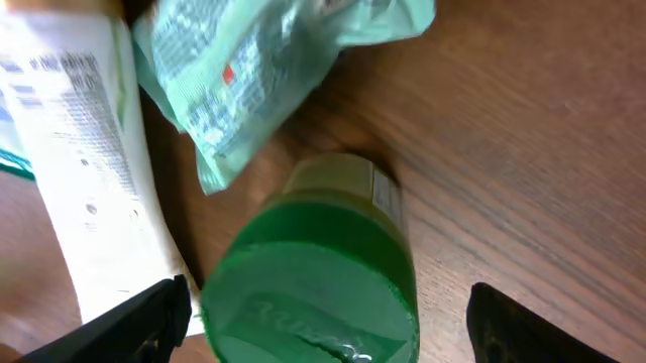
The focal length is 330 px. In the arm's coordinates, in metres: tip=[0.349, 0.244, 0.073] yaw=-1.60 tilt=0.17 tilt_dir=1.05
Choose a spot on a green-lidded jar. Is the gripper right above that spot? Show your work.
Green-lidded jar: at (310, 300)
Spot straight below the gripper: (319, 300)
Gap right in the image ≈ -0.001 m
Gap up in the image ≈ 0.005 m
Image right, in the arm's axes = (cos(yaw), sin(yaw)) = (cos(-1.60), sin(-1.60)) = (-0.029, -1.000)
Image up, in the arm's axes = (-sin(yaw), cos(yaw)) = (1.000, -0.029)
Move = gap right * image right + gap up * image up = -0.001 * (-0.029, -1.000) + 0.005 * (1.000, -0.029) = (0.005, 0.001) m
New position = tip + move = (0.349, 0.244) + (0.005, 0.001) = (0.354, 0.245) m
Distance to move = sqrt(0.005^2 + 0.001^2) = 0.005 m
Lined up (within 0.02 m)? 0.005 < 0.02, so yes
